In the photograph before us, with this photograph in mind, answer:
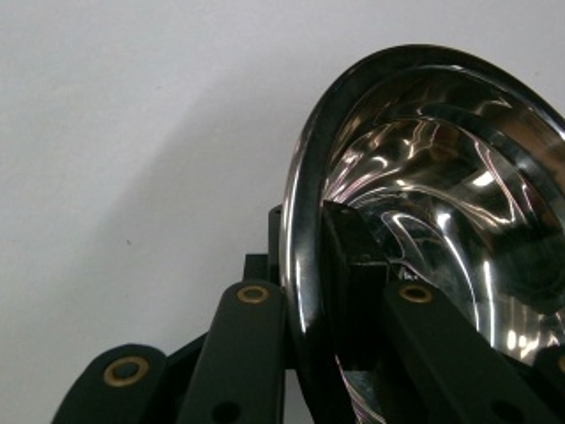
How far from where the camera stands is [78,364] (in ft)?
0.353

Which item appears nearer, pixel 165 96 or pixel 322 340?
pixel 322 340

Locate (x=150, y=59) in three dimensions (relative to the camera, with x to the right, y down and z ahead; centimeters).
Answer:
(-4.6, -5.3, 13.2)

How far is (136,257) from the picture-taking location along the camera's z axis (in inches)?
4.64

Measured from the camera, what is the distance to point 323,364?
7.2 cm

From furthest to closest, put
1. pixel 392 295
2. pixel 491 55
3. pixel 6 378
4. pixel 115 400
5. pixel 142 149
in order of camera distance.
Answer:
pixel 491 55
pixel 142 149
pixel 6 378
pixel 392 295
pixel 115 400

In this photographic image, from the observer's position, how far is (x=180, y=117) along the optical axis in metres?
0.131

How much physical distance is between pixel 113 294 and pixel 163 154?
4.7 centimetres

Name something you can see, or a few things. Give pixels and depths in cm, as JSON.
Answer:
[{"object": "bowl", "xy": [468, 219], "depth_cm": 15.8}]

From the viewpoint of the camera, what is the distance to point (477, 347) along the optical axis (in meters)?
0.059

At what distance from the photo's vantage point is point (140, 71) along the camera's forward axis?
5.11 inches

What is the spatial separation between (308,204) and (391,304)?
0.026 m

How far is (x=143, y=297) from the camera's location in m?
0.116

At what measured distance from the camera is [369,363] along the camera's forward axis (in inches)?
3.09

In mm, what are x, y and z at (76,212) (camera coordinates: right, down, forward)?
(-63, 0, 115)

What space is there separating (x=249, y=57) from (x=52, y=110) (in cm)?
7.0

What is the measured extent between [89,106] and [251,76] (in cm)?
5.7

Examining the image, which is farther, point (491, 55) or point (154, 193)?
point (491, 55)
